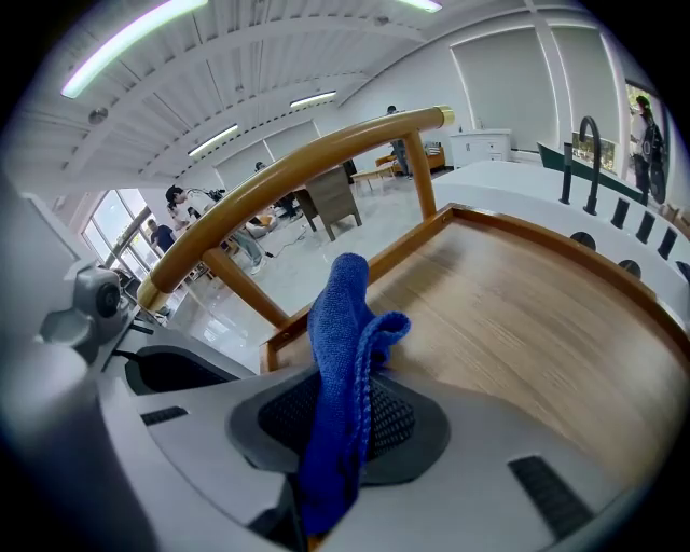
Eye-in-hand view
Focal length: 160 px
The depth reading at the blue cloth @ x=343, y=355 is 4 in.
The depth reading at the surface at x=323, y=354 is 4 in.
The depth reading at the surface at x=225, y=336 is 59 in.
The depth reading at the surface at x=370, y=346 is 4 in.
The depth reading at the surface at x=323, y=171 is 5 in.
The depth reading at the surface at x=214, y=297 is 96 in.
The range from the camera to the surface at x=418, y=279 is 6 in.
